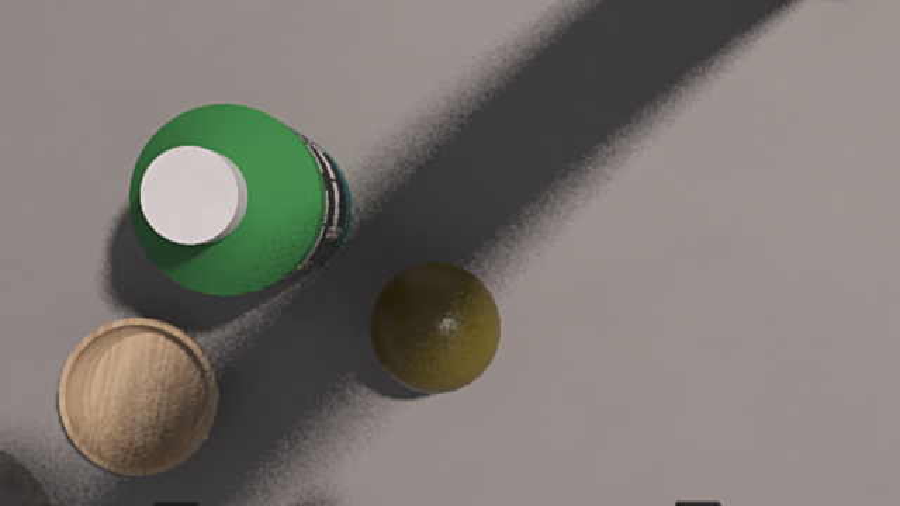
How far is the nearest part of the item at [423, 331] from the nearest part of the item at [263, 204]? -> 2.8cm
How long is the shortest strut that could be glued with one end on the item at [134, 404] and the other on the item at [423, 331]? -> 7.3cm
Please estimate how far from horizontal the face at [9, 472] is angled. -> 90°
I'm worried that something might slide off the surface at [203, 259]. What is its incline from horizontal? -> 53°
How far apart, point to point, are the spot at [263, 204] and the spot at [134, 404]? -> 16.5cm
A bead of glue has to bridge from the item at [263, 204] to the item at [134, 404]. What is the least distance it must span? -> 3.4cm
